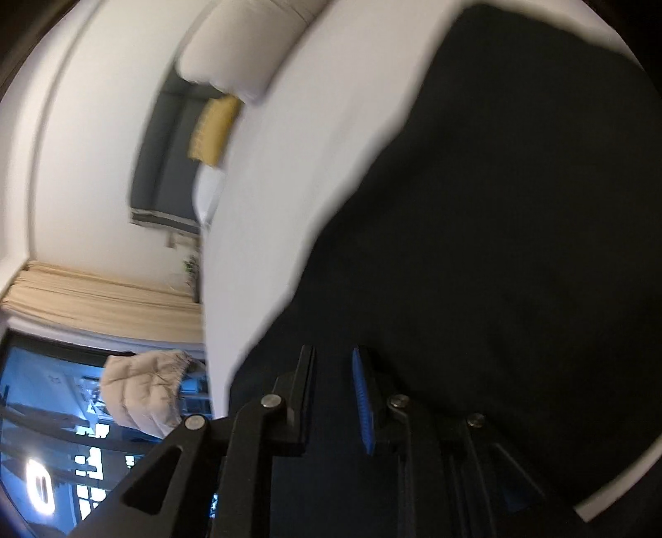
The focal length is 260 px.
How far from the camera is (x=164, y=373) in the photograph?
1.10 meters

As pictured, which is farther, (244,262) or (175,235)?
(175,235)

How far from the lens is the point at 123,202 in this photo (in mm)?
1359

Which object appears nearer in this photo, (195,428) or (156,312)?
(195,428)

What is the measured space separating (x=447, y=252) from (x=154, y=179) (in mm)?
1966

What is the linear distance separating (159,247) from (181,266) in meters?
0.26

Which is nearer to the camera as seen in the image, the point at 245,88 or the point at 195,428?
the point at 195,428

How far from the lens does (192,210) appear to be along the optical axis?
1563 millimetres

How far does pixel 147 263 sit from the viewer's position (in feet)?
5.59

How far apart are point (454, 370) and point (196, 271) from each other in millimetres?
1955

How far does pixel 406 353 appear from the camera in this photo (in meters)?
0.11

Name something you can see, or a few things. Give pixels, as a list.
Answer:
- yellow cushion [213, 128]
- pants [516, 206]

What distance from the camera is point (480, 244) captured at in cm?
8.4

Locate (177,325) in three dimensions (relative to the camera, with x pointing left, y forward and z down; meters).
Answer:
(1.173, 1.635, 0.296)

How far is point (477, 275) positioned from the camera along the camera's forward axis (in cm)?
8.5

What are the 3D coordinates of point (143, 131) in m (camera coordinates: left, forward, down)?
(1.307, 1.121, -1.078)

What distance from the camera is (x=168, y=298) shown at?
1.78 metres

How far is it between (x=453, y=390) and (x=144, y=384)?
149.3cm
